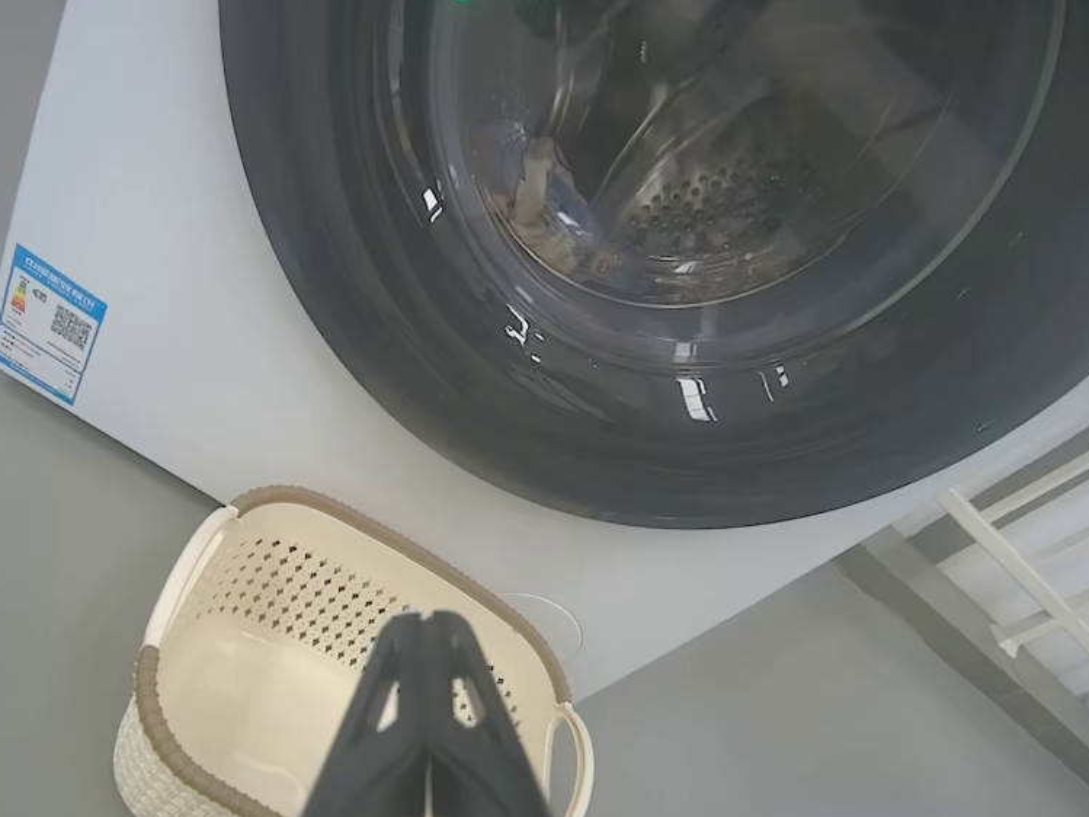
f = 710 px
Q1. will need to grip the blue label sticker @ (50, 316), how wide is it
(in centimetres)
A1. 6.6cm

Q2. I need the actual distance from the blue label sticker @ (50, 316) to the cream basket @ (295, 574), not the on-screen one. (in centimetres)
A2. 23.6cm

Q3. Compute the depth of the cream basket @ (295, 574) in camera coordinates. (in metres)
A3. 0.501m

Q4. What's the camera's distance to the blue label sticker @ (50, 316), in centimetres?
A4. 46.1cm

